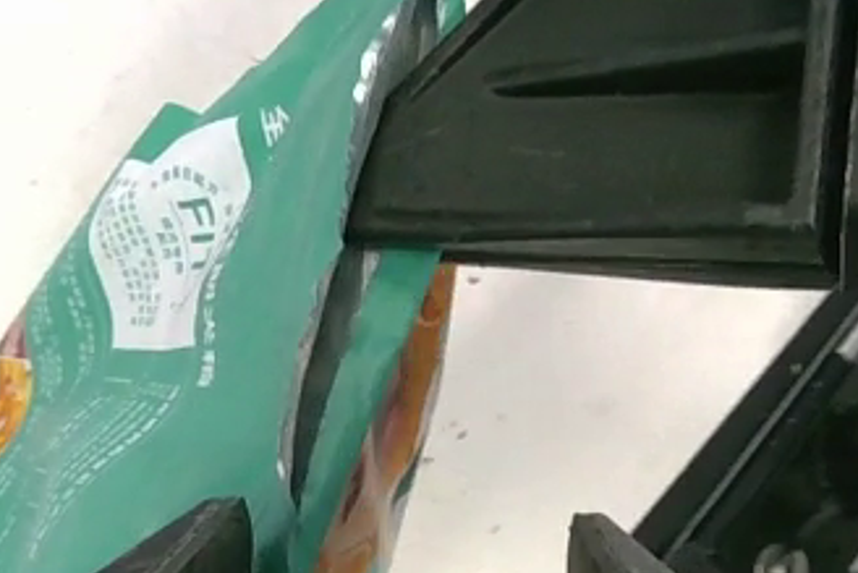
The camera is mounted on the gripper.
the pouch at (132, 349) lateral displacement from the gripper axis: 7.0 cm left
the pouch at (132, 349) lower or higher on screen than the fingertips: higher
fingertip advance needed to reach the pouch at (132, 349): 8.5 cm
